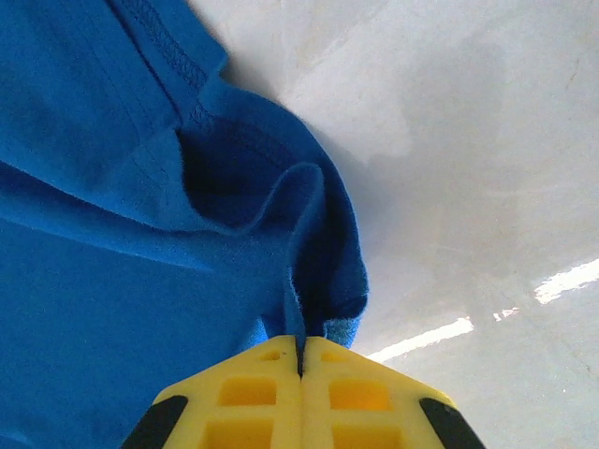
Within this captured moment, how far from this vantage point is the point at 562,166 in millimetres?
101

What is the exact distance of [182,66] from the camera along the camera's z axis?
0.125 meters

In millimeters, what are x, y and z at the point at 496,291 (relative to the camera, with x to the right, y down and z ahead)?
(64, 22, 118)

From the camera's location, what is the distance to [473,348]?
12.7cm

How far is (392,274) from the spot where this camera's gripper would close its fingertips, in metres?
0.049

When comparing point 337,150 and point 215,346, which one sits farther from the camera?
point 215,346

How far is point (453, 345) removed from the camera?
0.129m

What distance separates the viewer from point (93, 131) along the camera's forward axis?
0.455 ft

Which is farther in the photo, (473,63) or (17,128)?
(17,128)

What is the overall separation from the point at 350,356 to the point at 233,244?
69 millimetres

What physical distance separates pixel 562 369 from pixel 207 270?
128mm

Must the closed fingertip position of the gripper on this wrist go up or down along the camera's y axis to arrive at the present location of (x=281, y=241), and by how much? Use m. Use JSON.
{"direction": "up", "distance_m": 0.028}

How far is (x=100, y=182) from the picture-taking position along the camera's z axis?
0.136 m

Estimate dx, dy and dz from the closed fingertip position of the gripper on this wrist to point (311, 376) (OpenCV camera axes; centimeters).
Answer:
(0.1, -0.4, -2.4)

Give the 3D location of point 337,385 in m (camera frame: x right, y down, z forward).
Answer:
(0.008, 0.031, 0.071)

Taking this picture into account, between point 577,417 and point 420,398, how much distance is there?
9.9 centimetres

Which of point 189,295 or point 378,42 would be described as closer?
point 378,42

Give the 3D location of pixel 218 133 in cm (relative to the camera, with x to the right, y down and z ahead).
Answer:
(-2.7, -3.1, 12.6)

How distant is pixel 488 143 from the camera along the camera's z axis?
10.6cm

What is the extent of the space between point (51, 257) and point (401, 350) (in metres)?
0.165

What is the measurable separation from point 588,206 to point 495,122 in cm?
3.5

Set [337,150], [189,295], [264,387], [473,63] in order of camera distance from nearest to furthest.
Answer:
1. [264,387]
2. [473,63]
3. [337,150]
4. [189,295]

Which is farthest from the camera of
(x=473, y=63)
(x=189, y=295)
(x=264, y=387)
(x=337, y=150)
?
(x=189, y=295)

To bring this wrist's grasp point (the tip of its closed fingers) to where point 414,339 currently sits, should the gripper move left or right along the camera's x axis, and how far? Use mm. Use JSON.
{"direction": "right", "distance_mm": 41}

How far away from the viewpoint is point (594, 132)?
96mm

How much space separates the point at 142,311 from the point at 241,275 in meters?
0.062

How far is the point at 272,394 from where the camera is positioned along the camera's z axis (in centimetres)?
7.2
